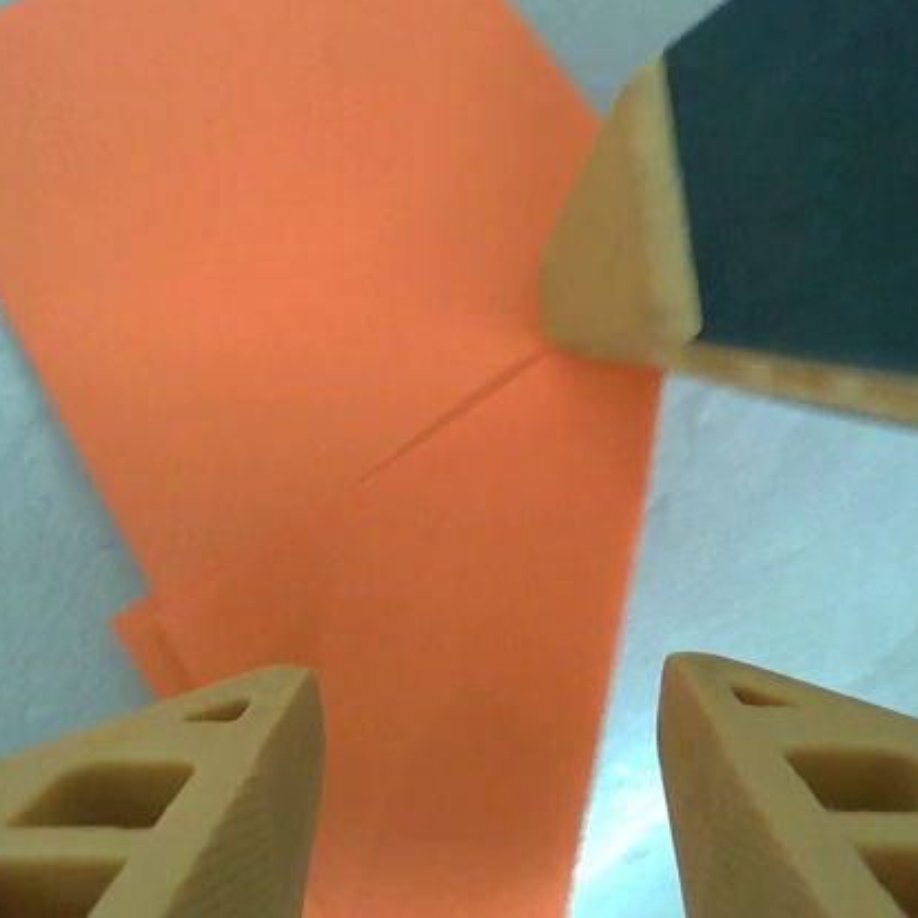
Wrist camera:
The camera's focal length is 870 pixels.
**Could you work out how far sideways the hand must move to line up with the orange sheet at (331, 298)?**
27 millimeters left.

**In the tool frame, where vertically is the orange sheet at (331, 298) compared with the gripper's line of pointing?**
17 millimeters up.

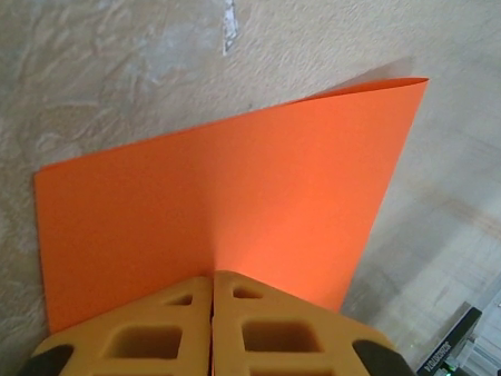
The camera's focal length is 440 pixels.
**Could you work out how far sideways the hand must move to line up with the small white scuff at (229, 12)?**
3 millimeters right.

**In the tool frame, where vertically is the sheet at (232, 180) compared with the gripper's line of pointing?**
28 millimeters up.

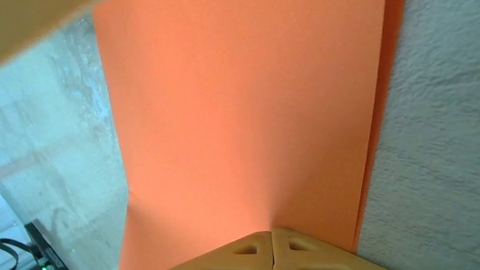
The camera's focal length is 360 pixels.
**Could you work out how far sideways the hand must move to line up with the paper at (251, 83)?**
6 millimeters left.

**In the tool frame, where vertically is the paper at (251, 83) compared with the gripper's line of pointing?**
45 millimeters up.

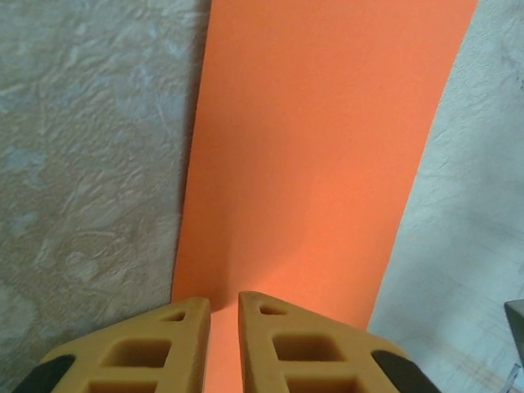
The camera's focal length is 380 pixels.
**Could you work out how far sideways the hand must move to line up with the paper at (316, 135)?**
25 millimeters right.

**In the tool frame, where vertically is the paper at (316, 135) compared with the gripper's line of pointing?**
38 millimeters up.

